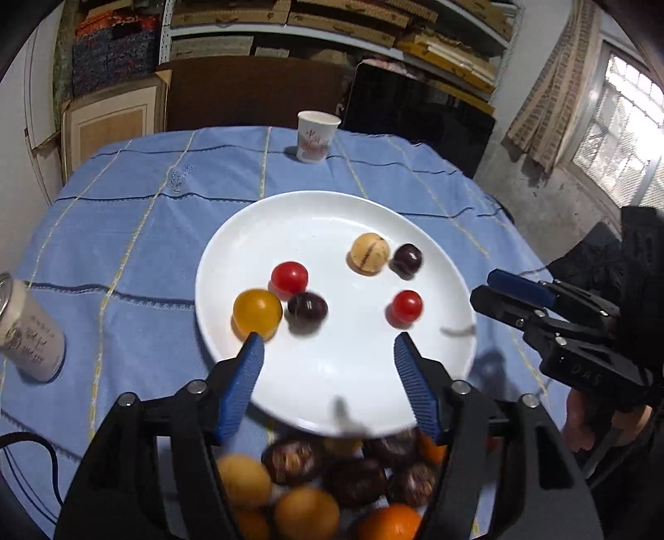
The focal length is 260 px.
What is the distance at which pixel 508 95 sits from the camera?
3.445 ft

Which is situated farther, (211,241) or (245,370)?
(211,241)

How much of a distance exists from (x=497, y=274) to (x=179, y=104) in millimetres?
1308

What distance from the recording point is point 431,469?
13.6 centimetres

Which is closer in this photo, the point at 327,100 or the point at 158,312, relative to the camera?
the point at 158,312

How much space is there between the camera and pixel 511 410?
60 mm

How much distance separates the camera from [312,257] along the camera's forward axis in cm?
26.1

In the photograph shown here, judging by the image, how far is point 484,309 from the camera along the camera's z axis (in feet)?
0.460

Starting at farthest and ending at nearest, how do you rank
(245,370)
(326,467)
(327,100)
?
(327,100), (326,467), (245,370)

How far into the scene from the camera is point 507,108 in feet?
3.589

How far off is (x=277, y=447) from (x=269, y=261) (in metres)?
0.166

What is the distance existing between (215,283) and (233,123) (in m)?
1.135

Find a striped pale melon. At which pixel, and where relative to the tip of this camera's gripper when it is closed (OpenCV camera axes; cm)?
(369,253), offset (4.0, -5.5, 11.6)

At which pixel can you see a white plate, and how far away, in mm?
[332, 224], 293 mm

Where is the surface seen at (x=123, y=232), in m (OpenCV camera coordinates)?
(-0.246, -0.050, 0.232)

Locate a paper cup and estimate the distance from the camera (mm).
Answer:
(317, 136), 375 mm

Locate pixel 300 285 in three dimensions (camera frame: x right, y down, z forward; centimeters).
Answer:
(-2.3, 1.0, 21.2)

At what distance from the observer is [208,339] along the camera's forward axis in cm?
15.2

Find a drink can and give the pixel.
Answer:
[29,332]

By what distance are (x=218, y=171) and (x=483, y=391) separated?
450mm

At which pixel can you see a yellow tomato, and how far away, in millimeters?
(256, 312), 172 millimeters

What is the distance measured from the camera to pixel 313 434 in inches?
5.82
